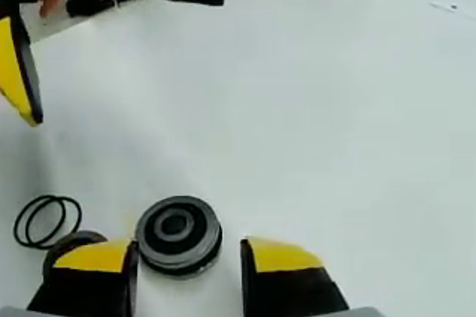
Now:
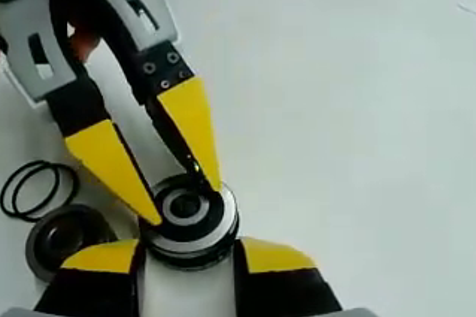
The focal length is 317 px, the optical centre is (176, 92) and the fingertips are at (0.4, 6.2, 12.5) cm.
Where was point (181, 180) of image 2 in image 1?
[170, 201]
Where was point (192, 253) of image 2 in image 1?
[182, 263]
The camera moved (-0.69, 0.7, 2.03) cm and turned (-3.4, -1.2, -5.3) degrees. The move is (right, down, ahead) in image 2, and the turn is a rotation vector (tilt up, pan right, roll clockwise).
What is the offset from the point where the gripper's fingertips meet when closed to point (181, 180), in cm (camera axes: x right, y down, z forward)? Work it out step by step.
In image 1: (170, 201)
Lens distortion: too large to triangulate
Depth: about 13.5 cm
Right of the camera: about 0.2 cm
Down from the camera: about 3.9 cm
From the fingertips = (right, down, depth) - fingertips = (0.2, 3.9, 13.5) - (0.4, 6.2, 12.5) = (-0.2, -2.3, 1.0) cm
Would closing now pinch that exact spot? no
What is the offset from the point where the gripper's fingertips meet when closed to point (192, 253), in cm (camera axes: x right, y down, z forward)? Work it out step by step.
In image 1: (182, 263)
Lens distortion: too large to triangulate
Depth: about 10.9 cm
Right of the camera: about 0.6 cm
Down from the camera: about 6.1 cm
From the fingertips = (right, down, depth) - fingertips = (0.6, 6.1, 10.9) - (0.4, 6.2, 12.5) = (0.2, -0.1, -1.6) cm
Would closing now pinch that exact spot? yes
